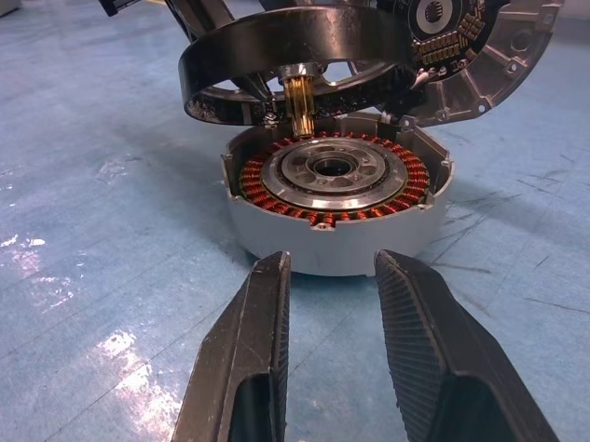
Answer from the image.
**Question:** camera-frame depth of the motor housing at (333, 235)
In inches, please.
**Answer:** 4.8 inches

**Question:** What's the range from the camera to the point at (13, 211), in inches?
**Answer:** 7.3 inches

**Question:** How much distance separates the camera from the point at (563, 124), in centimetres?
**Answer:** 24.8 centimetres

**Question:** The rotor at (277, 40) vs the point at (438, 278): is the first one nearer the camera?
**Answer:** no

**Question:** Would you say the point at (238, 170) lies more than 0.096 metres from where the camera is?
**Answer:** yes

